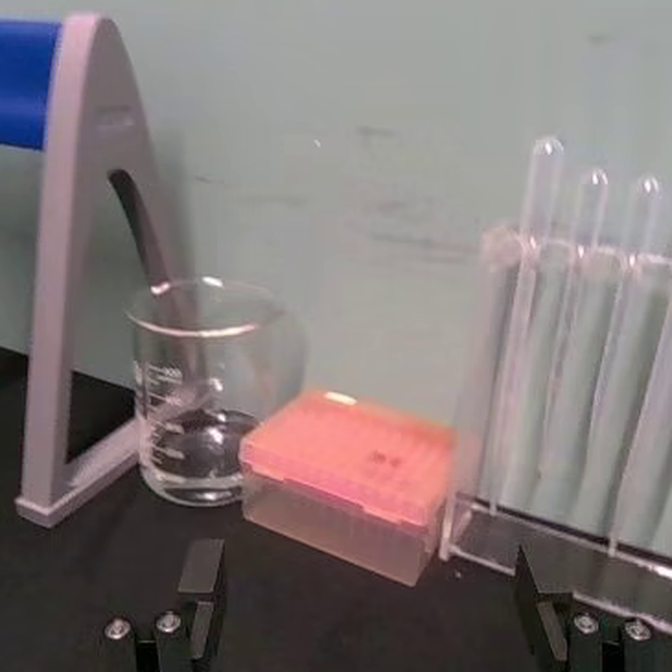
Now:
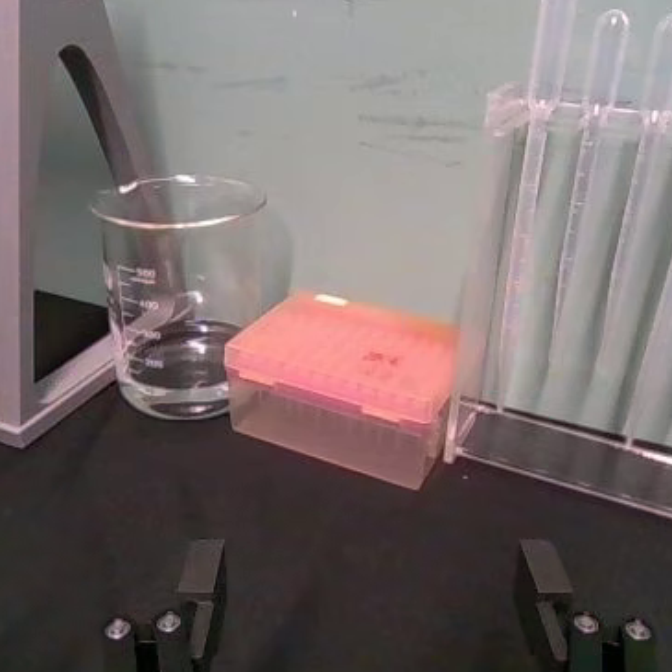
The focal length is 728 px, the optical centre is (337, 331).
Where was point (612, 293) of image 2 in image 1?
[598, 408]
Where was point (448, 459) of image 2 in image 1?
[443, 556]
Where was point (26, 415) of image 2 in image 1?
[55, 496]
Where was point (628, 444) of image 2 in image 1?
[613, 550]
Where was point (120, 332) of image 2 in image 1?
[145, 421]
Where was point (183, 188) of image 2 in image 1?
[210, 291]
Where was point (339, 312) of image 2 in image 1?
[347, 411]
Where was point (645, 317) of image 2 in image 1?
[629, 431]
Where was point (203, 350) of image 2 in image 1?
[220, 439]
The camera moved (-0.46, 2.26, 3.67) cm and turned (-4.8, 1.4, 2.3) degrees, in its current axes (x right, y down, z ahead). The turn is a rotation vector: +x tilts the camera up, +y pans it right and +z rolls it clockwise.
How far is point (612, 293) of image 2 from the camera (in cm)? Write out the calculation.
Match in image 1: (598, 408)
Lens distortion: small
Corrected for the turn = (598, 408) rotated by (4.8, -1.4, -2.3) degrees = (579, 336)
Parallax in y = 336 - 293 = 43 px
Pixels from centre = 336 - 331 = 5 px
Depth = (focal length * move down - pixels from centre * move ahead) / parallax = (728 * 2.26 - 5 * 3.67) / 43 = (1645.28 - 18.35) / 43 = 1626.93 / 43 = 37.8 cm
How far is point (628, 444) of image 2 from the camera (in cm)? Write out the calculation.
Match in image 1: (613, 550)
Lens distortion: small
Corrected for the turn = (613, 550) rotated by (4.8, -1.4, -2.3) degrees = (595, 473)
Parallax in x = 595 - 628 = -33 px
Pixels from centre = 595 - 337 = 258 px
Depth = (focal length * move right - pixels from centre * move ahead) / parallax = (728 * (-0.46) - 258 * 3.67) / (-33) = (-334.88 - 946.86) / (-33) = -1281.74 / (-33) = 38.8 cm
